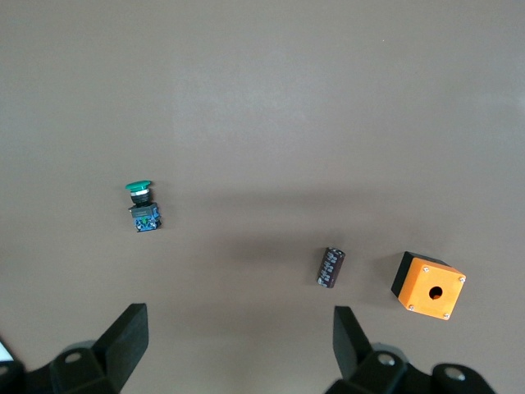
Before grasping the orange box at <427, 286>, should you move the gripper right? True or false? true
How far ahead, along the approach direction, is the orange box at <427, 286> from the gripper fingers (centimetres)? Something like 31.0 centimetres.
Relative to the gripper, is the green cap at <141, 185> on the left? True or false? true
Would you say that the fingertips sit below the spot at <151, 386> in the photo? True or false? False.
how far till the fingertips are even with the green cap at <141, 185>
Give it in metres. About 0.334 metres, forward only.
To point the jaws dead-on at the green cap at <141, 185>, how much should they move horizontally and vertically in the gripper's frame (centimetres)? You'd move 17.6 centimetres left and 4.2 centimetres up.
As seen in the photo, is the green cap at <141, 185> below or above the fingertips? The green cap at <141, 185> appears above the fingertips in the photo.
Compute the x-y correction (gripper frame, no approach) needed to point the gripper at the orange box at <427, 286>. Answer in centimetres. Move 26.6 centimetres right and 11.4 centimetres down.
